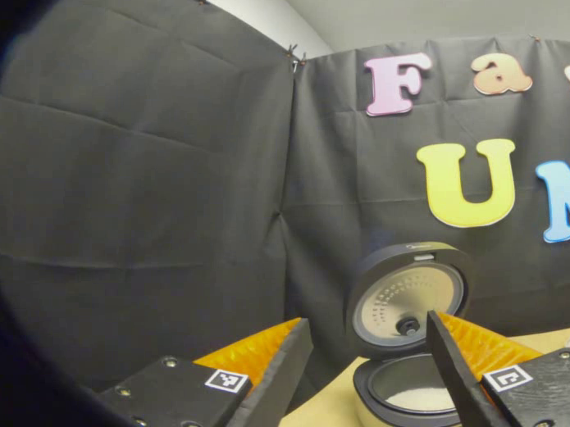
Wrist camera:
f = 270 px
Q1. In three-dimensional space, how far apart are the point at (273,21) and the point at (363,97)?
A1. About 2167 mm, straight-line.

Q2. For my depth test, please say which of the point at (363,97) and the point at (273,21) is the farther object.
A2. The point at (273,21) is farther.

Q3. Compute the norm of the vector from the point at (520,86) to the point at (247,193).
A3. The distance is about 1173 mm.

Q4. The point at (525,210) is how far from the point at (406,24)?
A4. Just about 3093 mm.

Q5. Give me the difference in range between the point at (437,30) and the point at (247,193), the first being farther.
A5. 1066 mm farther.

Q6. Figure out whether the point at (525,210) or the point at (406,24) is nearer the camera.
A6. The point at (525,210).

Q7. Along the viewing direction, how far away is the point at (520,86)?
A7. Estimated at 580 mm.

